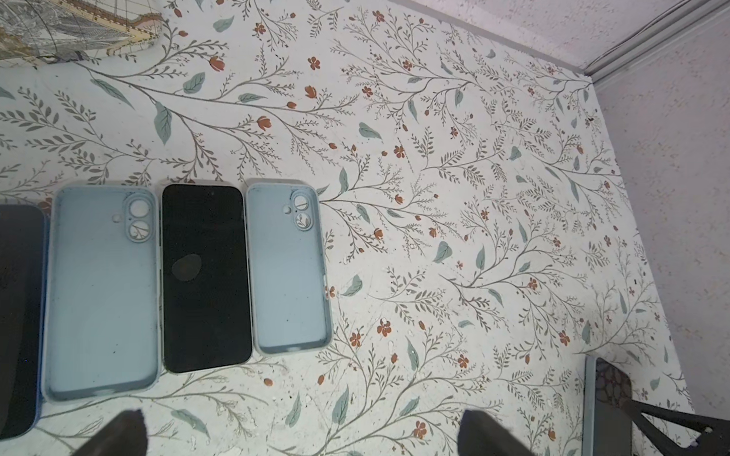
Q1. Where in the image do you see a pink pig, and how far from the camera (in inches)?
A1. No pink pig in view, so I can't say.

Q2. Give the pixel coordinates of a phone case.
A2. x=588, y=423

Q3. At which pixel can you see an empty pale blue case, and how far away, in inches?
A3. x=100, y=292, 8.7 in

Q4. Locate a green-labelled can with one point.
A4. I can't answer that: there isn't a green-labelled can in the photo.

Q5. Checking: how far is point x=623, y=348 from my camera right now?
A5. It's roughly 21.9 in from the lens.

Q6. Who's farther from the camera here, point x=248, y=186 or the bare black phone at x=206, y=277?
A6. Point x=248, y=186 lies farther out.

